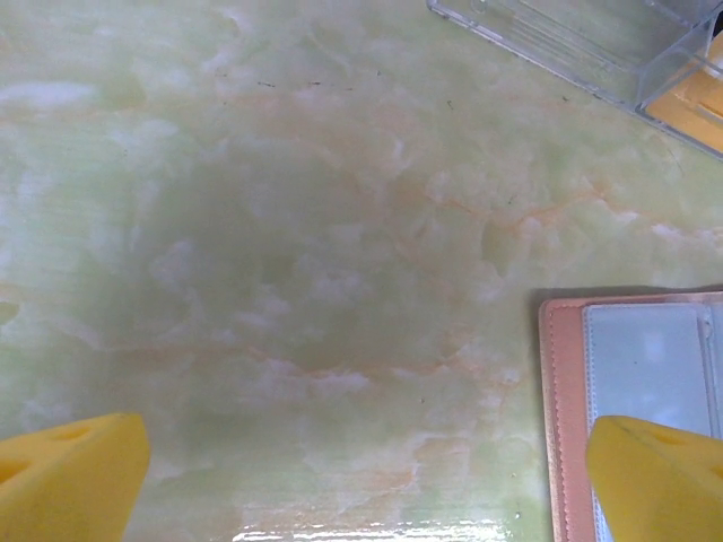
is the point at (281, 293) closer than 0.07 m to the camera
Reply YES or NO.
NO
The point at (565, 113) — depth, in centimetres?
18 cm
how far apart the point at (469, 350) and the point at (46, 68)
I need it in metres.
0.16 m
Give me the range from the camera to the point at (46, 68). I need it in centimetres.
13 cm
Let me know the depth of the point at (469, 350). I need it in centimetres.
16 cm
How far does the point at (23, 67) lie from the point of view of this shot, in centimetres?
13 cm
